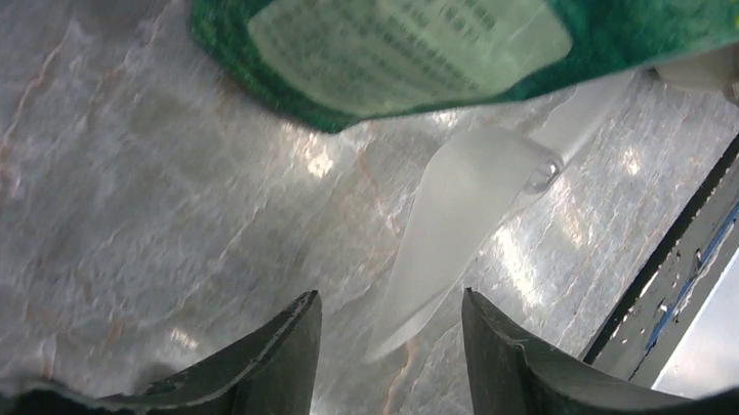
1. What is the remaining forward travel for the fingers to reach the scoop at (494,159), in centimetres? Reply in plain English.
The forward distance from the fingertips along the gripper's axis to the scoop at (494,159) is 10.2 cm.
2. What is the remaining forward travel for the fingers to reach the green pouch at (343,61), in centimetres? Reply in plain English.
The forward distance from the fingertips along the gripper's axis to the green pouch at (343,61) is 2.0 cm.
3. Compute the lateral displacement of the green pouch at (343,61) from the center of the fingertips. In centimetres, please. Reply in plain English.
Taken left-right from the claw, the green pouch at (343,61) is located 1.1 cm to the left.
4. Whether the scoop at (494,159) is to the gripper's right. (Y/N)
Y
